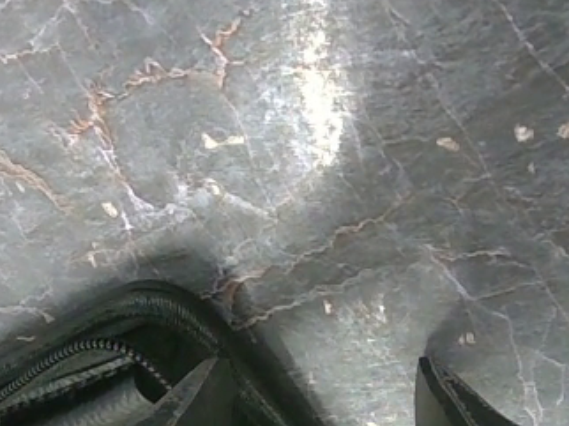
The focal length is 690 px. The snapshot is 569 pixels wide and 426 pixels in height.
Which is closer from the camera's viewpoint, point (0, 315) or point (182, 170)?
point (182, 170)

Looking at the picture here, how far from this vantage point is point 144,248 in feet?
0.522

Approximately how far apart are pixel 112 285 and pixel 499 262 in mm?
90

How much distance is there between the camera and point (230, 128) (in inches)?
5.48

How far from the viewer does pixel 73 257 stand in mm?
168

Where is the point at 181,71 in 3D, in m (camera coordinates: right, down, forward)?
(-0.020, -0.027, 0.138)

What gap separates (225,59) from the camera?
134 millimetres

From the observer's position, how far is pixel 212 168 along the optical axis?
5.69 inches

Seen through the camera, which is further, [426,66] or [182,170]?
[182,170]

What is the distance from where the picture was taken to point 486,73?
118 millimetres

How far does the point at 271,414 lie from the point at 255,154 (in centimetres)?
6.2

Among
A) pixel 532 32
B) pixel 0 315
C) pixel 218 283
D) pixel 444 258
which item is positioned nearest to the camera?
pixel 532 32

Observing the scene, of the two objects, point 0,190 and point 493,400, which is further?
point 0,190

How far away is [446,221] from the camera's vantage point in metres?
0.131

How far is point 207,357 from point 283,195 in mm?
43

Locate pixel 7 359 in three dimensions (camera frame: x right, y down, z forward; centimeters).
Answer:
(-7.4, 3.9, 18.6)

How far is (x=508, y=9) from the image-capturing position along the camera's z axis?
4.43 inches

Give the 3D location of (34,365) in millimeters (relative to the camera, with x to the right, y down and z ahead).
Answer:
(-62, 38, 174)

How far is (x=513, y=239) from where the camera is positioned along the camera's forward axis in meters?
0.128

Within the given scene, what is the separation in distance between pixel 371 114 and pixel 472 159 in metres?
0.020

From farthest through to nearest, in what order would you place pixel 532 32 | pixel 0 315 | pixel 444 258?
pixel 0 315
pixel 444 258
pixel 532 32

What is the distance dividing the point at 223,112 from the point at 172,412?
0.193 feet

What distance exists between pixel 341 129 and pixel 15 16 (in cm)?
7.0
